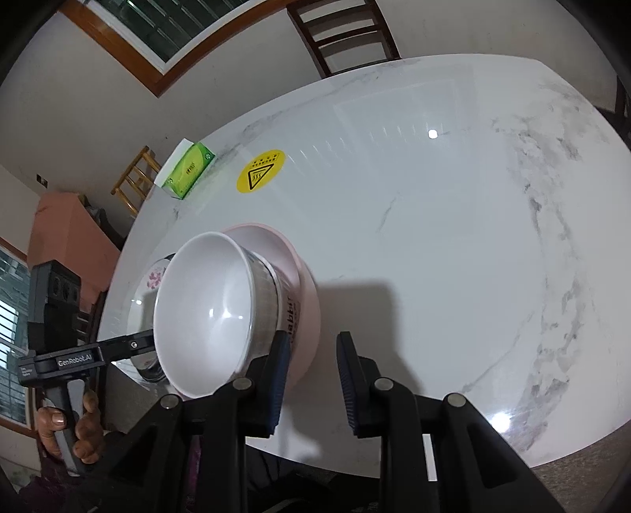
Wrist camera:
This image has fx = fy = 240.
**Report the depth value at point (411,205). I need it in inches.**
8.7in

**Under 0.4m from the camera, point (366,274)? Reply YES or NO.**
YES

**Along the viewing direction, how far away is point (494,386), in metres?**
0.128m

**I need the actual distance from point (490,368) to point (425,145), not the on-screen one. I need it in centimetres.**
25.2cm

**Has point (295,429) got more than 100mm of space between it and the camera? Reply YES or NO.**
YES

